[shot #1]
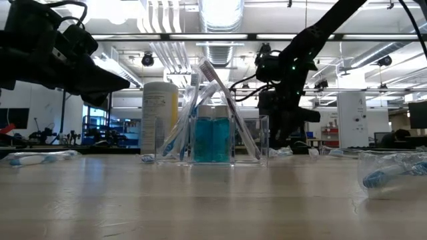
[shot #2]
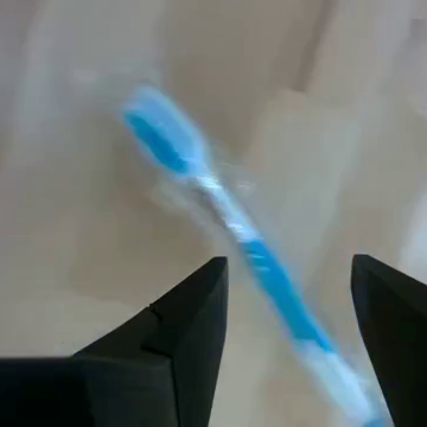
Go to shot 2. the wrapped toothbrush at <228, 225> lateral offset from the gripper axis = 23 millimeters to the left
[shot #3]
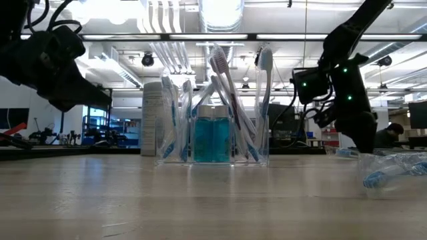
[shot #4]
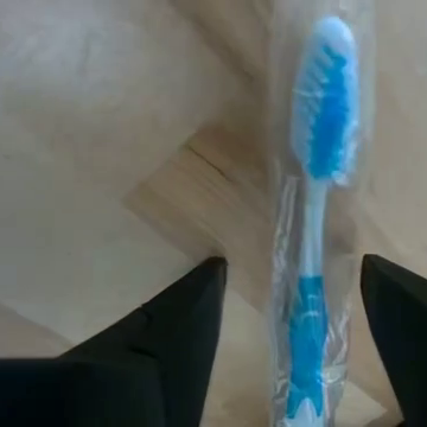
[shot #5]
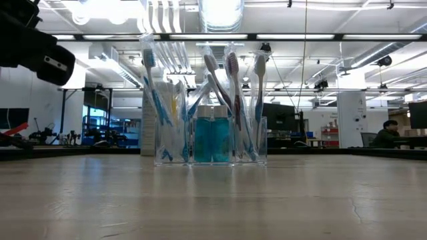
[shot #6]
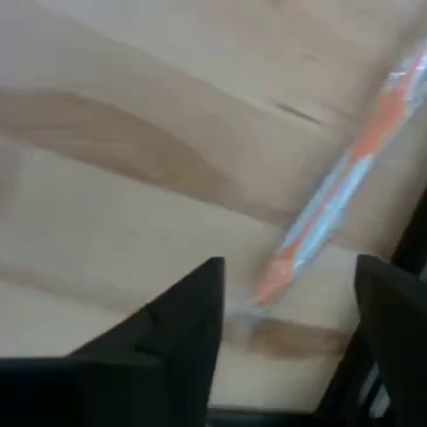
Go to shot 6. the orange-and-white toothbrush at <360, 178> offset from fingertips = 36 millimeters to the right, then 5 millimeters up, then 83 millimeters forward
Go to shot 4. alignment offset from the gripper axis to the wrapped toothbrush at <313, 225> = 2 millimeters to the right, then 19 millimeters up
